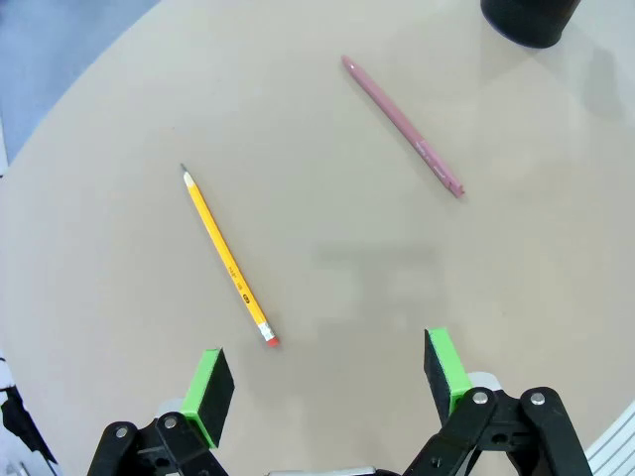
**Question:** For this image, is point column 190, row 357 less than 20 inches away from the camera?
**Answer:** yep

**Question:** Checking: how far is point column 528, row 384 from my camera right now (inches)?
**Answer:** It's about 9 inches away.

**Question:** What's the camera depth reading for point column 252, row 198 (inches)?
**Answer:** Around 11 inches.

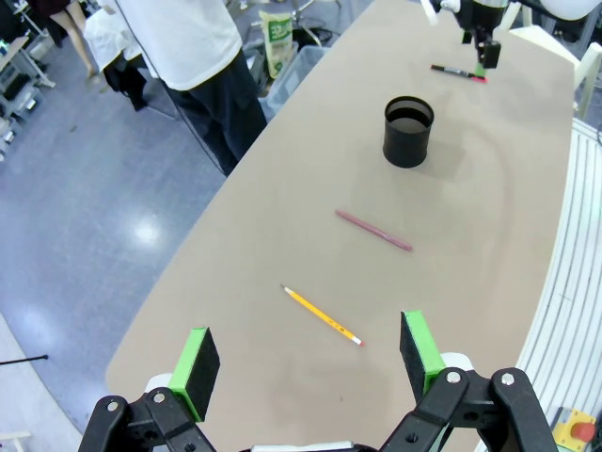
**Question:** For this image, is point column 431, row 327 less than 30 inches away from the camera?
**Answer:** yep

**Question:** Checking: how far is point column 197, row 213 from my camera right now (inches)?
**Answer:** It's about 71 inches away.

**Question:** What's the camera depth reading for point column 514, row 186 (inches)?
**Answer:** Around 21 inches.

